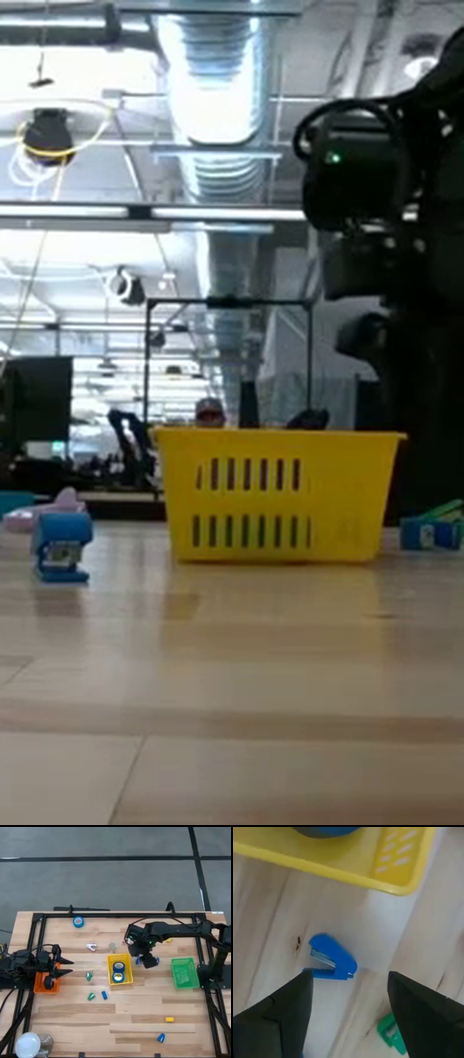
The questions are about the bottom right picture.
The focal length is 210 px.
In the direction the gripper is pointing, how far off is the small blue stapler located at (332, 957), in centimetres? Round it.
Looks like 4cm.
Please report the left/right offset of the small blue stapler located at (332, 957) from the gripper. (Unit: centimetres) Round it.
My estimate is 1cm to the left.
